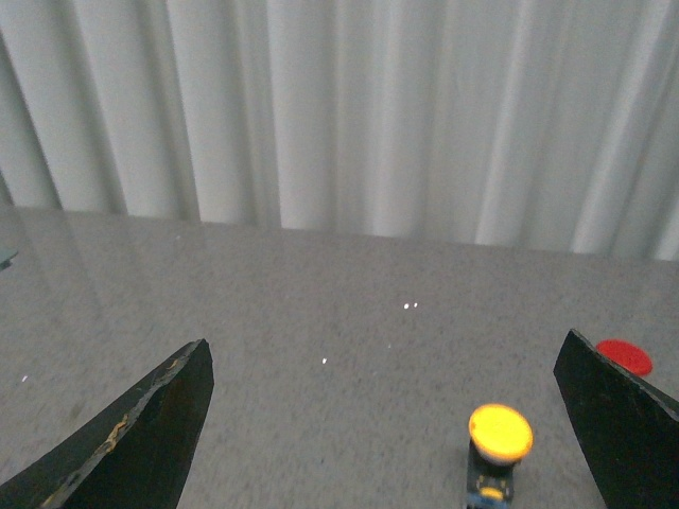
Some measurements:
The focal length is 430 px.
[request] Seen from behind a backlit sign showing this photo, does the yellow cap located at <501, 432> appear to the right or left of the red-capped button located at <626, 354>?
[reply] right
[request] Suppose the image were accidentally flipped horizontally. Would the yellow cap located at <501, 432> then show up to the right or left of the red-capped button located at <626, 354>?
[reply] right
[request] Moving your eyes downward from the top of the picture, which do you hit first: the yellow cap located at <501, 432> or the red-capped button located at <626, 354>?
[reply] the red-capped button
